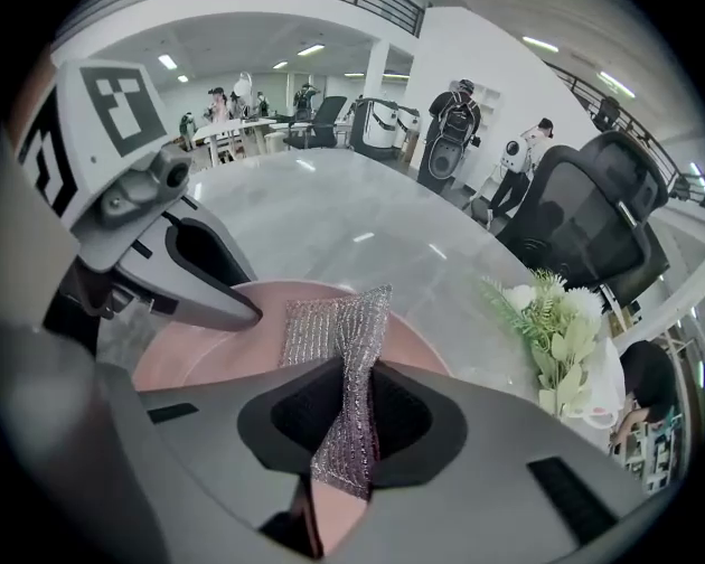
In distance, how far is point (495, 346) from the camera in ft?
0.516

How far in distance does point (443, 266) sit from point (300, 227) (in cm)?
20.9

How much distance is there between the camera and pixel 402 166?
2682 millimetres

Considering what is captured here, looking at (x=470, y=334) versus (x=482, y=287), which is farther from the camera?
(x=482, y=287)

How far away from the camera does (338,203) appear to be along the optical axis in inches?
10.96

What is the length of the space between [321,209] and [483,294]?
0.276 metres

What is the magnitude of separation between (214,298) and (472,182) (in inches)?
144.15

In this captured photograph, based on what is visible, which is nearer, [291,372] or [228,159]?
[291,372]

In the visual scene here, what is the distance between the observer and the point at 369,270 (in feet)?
0.651

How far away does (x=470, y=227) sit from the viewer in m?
0.303

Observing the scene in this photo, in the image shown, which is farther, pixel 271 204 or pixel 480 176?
pixel 480 176

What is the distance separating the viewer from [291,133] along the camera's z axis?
176.4cm

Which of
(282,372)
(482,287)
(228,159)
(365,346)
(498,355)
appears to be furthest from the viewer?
(228,159)

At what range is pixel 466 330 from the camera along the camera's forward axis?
0.545 feet

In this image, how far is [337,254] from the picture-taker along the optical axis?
0.676 ft

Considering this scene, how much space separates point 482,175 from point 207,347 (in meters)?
3.640

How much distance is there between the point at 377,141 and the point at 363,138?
0.925 feet

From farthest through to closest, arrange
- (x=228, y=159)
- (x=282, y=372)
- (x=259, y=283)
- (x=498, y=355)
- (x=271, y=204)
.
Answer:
1. (x=228, y=159)
2. (x=271, y=204)
3. (x=498, y=355)
4. (x=259, y=283)
5. (x=282, y=372)

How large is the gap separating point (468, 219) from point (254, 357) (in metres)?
0.444

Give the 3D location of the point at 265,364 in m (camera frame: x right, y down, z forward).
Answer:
(-0.069, 0.066, 0.120)

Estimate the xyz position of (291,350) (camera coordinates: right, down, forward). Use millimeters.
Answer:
(-50, 57, 131)

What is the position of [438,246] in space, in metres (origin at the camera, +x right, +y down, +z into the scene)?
(0.134, -0.055, 0.245)

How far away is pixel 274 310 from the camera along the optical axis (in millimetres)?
141
